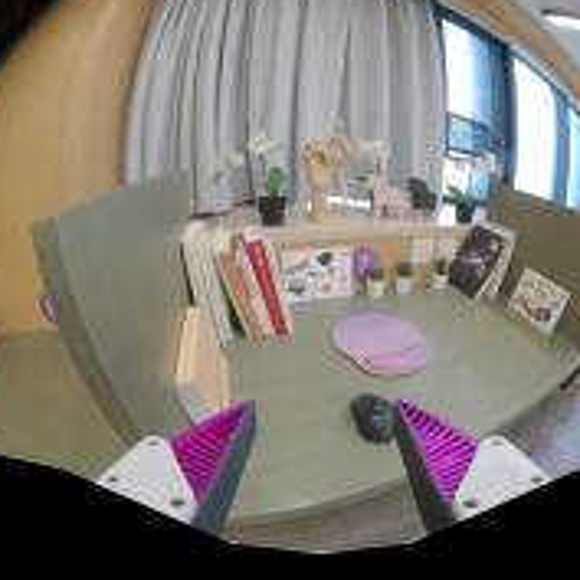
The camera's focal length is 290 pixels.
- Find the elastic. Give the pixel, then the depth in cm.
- elastic not found
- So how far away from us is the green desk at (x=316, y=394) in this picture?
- 52.8 cm
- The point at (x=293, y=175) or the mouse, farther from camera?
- the point at (x=293, y=175)
